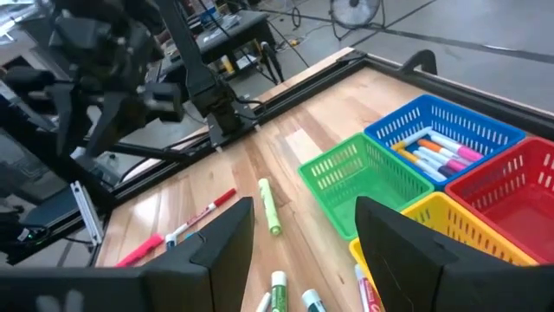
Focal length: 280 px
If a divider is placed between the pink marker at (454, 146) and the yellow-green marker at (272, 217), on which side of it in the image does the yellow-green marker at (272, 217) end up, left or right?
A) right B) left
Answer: B
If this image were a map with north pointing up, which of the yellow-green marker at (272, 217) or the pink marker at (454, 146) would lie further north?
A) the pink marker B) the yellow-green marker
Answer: A
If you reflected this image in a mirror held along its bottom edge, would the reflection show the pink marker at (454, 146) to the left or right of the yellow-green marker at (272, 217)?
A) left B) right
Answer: B
